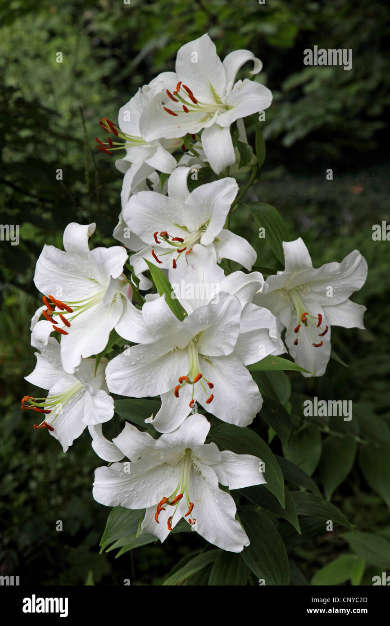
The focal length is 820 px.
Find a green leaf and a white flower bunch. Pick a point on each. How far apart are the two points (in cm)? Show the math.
Green leaf: pixel (251, 447), depth ≈ 86.5 cm
White flower bunch: pixel (183, 308), depth ≈ 82.0 cm
Difference across the image ≈ 16.3 cm
Depth difference = 86.5 - 82.0 = 4.5 cm
Straight-line distance = sqrt(difference across the image^2 + depth difference^2) = sqrt(16.3^2 + 4.5^2) = 16.9 cm
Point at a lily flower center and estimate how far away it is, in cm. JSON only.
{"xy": [179, 491], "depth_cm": 85.4}
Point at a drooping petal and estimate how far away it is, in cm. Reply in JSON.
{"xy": [135, 483], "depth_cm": 84.0}
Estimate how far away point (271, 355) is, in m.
0.81
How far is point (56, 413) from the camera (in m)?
0.87
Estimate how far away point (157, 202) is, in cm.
88.6
